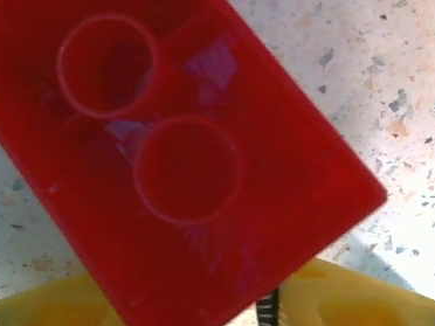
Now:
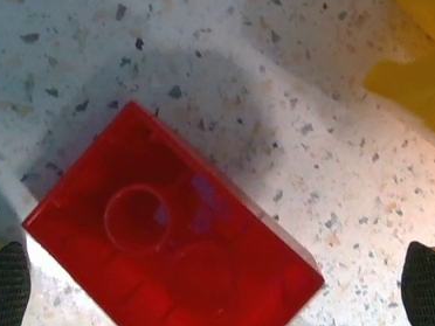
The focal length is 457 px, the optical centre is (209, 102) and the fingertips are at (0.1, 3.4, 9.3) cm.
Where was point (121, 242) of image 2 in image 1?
[76, 93]
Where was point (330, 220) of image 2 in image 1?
[396, 99]
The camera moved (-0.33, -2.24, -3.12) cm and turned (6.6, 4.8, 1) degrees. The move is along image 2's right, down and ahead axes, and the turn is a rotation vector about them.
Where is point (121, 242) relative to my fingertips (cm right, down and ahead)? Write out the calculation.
Match in image 1: (76, 93)
Lens distortion: small
Corrected for the turn = (76, 93) rotated by (-6.6, -4.8, -1) degrees = (33, 149)
Disparity in y = 149 - 242 = -93 px
Pixels from centre = 149 - 102 = 47 px
Depth = (focal length * move down - pixels from centre * move ahead) / disparity = (457 * (-2.24) - 47 * (-3.12)) / (-93) = (-1023.68 - (-146.64)) / (-93) = -877.04 / (-93) = 9.4 cm
Right of the camera = (x - centre x) * depth / focal length = (121 - 209) * 9.4 / 457 = -1.8 cm
Down from the camera = (y - centre y) * depth / focal length = (242 - 102) * 9.4 / 457 = 2.9 cm
From the fingertips = (right, down, depth) - fingertips = (-1.8, 2.9, 9.4) - (0.1, 3.4, 9.3) = (-1.9, -0.5, 0.1) cm
Between the fingers? yes
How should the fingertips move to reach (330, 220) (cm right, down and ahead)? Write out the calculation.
Match in image 1: (396, 99)
Lens distortion: small
Corrected for the turn = (396, 99) rotated by (-6.6, -4.8, -1) degrees = (354, 148)
Disparity in y = 148 - 220 = -72 px
Pixels from centre = 148 - 102 = 46 px
Depth = (focal length * move down - pixels from centre * move ahead) / disparity = (457 * (-2.24) - 46 * (-3.12)) / (-72) = (-1023.68 - (-143.52)) / (-72) = -880.16 / (-72) = 12.2 cm
Right of the camera = (x - centre x) * depth / focal length = (330 - 209) * 12.2 / 457 = 3.2 cm
Down from the camera = (y - centre y) * depth / focal length = (220 - 102) * 12.2 / 457 = 3.2 cm
From the fingertips = (right, down, depth) - fingertips = (3.2, 3.2, 12.2) - (0.1, 3.4, 9.3) = (3.1, -0.2, 2.9) cm
Between the fingers? no
